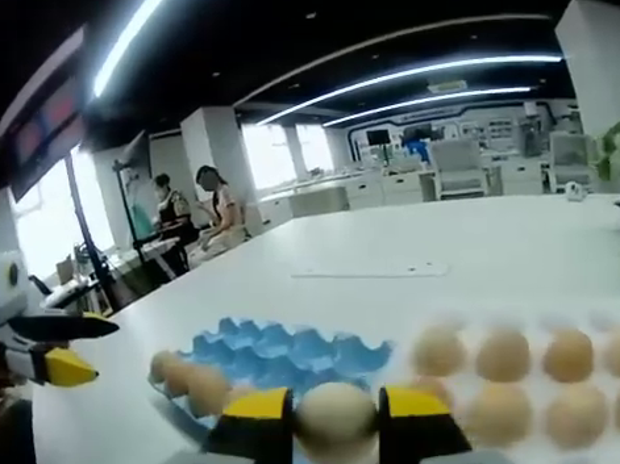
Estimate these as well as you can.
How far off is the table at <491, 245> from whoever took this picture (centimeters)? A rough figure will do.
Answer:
42
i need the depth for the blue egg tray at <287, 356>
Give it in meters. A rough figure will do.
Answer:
0.22
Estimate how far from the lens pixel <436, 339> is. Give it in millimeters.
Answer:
174
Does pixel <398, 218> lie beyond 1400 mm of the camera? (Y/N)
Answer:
N
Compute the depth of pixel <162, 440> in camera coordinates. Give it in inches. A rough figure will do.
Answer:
7
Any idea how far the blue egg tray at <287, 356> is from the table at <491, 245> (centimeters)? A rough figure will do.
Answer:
40
